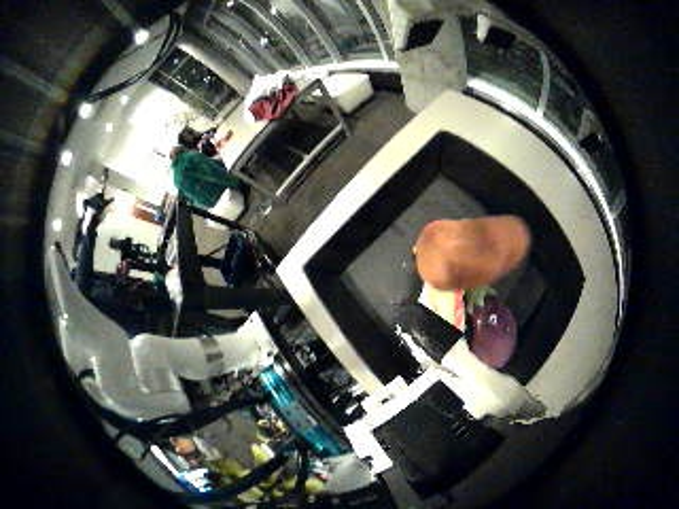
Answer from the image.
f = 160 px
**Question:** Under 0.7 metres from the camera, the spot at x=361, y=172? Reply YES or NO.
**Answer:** YES

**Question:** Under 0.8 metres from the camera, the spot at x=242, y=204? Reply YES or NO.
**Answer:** NO

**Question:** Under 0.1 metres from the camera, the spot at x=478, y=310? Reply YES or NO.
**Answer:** NO

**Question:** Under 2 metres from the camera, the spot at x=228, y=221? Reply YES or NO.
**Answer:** YES

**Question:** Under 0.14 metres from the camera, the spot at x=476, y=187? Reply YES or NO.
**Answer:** NO

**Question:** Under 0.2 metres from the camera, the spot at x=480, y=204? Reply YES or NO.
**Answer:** NO

